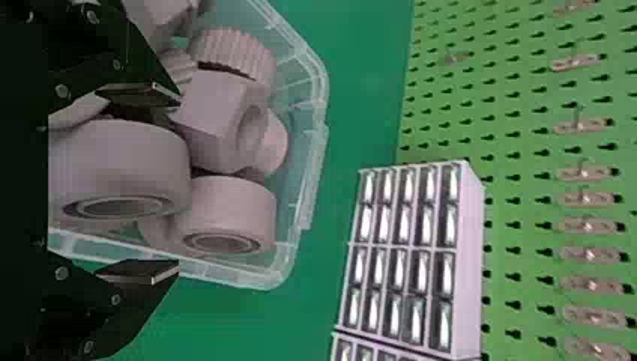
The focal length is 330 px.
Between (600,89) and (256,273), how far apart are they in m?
0.733

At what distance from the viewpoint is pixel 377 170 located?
68.5cm

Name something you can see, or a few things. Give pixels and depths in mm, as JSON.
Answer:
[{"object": "gray roller", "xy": [128, 166], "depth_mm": 218}]

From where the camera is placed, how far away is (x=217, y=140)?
0.885 feet

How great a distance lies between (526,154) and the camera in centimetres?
66.4

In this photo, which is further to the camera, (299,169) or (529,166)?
(529,166)

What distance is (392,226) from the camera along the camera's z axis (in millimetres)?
618

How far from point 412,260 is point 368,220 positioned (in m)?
0.123

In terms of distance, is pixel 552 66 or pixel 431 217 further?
pixel 552 66

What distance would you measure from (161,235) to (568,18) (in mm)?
906

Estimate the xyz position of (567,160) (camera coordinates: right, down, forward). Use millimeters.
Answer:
(474, -45, 616)

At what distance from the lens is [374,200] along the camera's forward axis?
66.2cm

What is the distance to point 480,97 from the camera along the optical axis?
2.533ft

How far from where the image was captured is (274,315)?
0.505m

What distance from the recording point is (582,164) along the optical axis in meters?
0.599

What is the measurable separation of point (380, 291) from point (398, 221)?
0.433 feet

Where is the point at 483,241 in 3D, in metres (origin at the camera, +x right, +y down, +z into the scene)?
(0.330, 0.117, 0.655)

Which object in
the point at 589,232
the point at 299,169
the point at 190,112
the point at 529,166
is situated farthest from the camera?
the point at 529,166
